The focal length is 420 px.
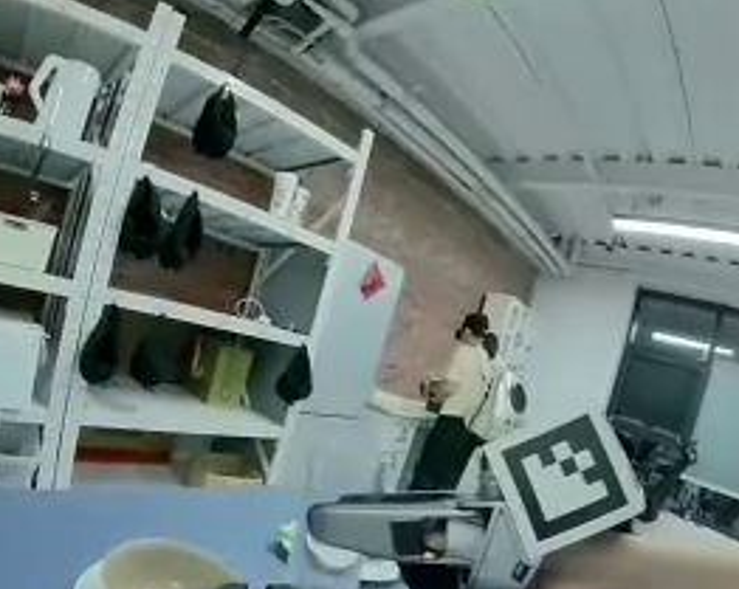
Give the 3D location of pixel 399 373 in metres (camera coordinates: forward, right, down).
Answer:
(3.466, 0.250, 0.628)

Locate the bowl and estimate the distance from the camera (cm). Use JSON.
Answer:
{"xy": [145, 579], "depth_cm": 25.1}

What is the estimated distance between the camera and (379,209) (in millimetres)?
3063

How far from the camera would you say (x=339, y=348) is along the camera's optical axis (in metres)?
2.036

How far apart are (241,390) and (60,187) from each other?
1209 mm

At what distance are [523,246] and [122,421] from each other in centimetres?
433.2

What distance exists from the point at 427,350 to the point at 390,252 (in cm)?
101.0

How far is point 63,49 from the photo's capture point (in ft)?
3.971

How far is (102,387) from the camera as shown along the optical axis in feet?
4.657

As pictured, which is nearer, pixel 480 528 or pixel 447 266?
pixel 480 528

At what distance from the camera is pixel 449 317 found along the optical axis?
3.915 m

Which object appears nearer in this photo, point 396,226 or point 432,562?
point 432,562

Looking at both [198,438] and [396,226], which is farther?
[396,226]

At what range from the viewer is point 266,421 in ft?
5.836

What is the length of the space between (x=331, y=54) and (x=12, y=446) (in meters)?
2.413

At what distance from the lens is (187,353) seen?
1931 millimetres

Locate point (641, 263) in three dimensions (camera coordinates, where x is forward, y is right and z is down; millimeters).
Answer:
(4633, 2985, -428)

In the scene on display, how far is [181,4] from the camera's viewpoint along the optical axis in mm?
1854
